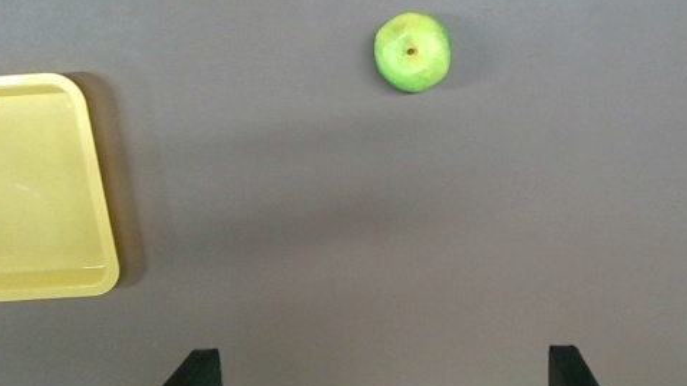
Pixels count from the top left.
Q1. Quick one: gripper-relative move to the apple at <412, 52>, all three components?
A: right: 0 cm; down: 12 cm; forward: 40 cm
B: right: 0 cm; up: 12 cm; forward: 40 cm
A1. B

